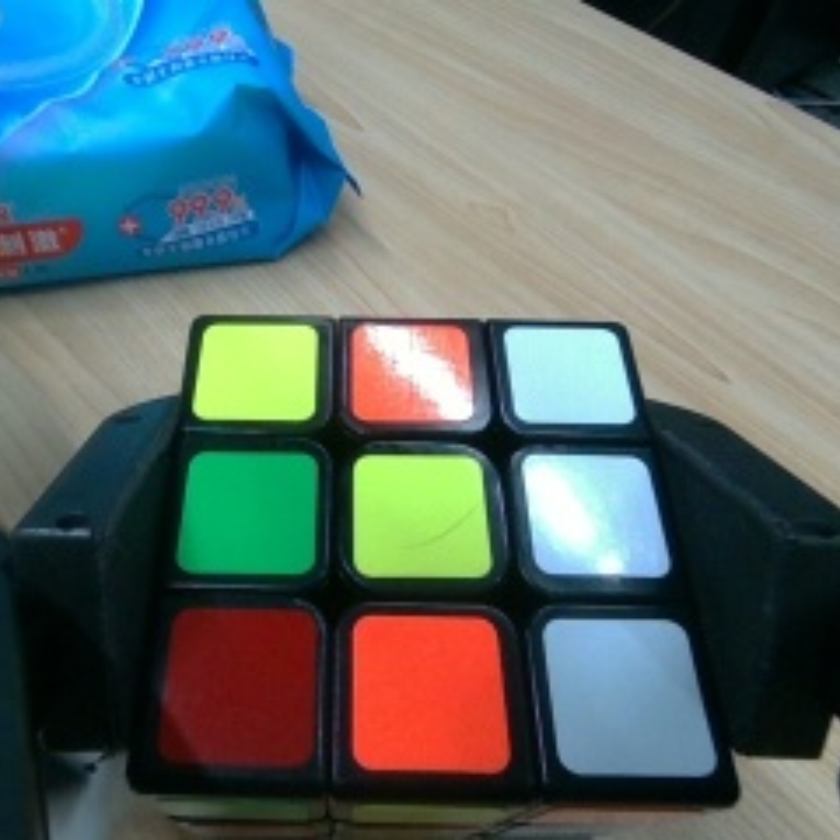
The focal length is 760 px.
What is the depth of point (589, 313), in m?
0.256
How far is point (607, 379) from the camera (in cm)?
8.2
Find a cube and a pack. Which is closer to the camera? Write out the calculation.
Cube: at (428, 540), depth ≈ 7.2 cm
Pack: at (22, 141), depth ≈ 20.3 cm
Depths: 7.2 < 20.3
Closer: cube
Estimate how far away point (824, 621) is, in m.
0.061
